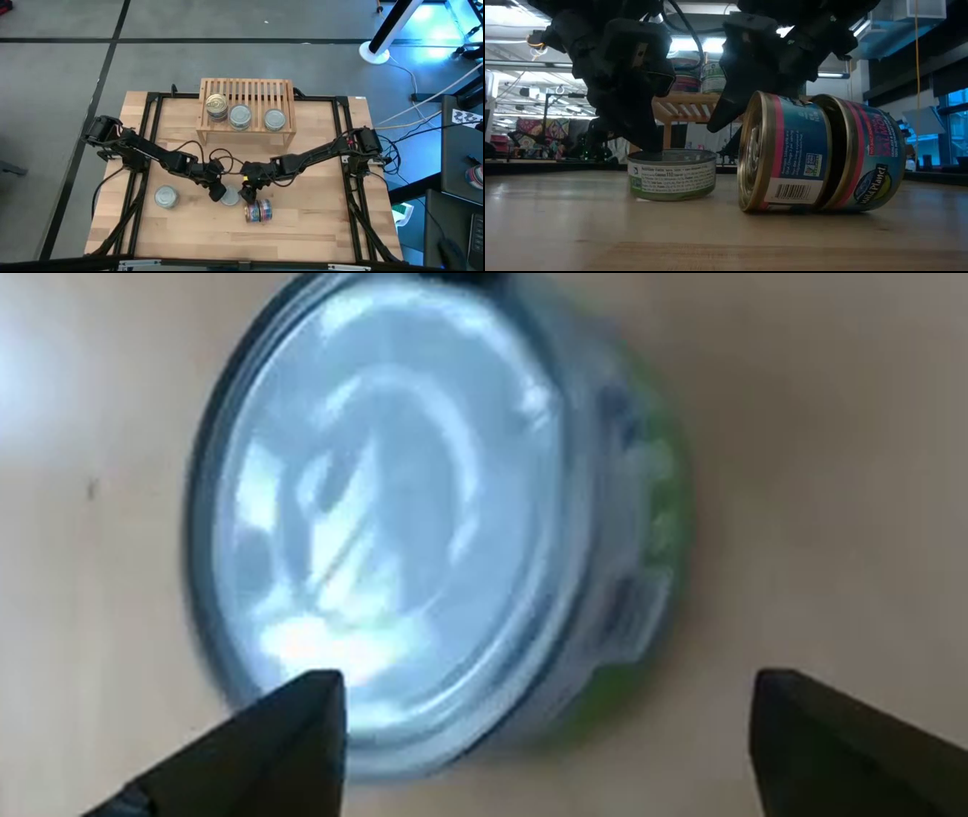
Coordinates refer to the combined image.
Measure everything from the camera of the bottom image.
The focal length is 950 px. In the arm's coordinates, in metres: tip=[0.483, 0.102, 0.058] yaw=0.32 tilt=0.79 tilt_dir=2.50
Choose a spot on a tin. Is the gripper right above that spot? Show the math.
Tin: pixel (394, 514)
Spot straight below the gripper: (693, 748)
Error right in the image: about -0.030 m
Error up in the image: about 0.033 m
Image right, in the arm's axes = (cos(yaw), sin(yaw)) = (cos(0.32), sin(0.32)) = (0.949, 0.315)
Image up, in the arm's axes = (-sin(yaw), cos(yaw)) = (-0.315, 0.949)
Move = error right * image right + error up * image up = -0.030 * (0.949, 0.315) + 0.033 * (-0.315, 0.949) = (-0.039, 0.022) m
Goal = tip + move = (0.483, 0.102) + (-0.039, 0.022) = (0.444, 0.124) m
Distance to move = sqrt((-0.039)^2 + 0.022^2) = 0.045 m
Lined up (within 0.02 m)? 0.045 >= 0.02, so no
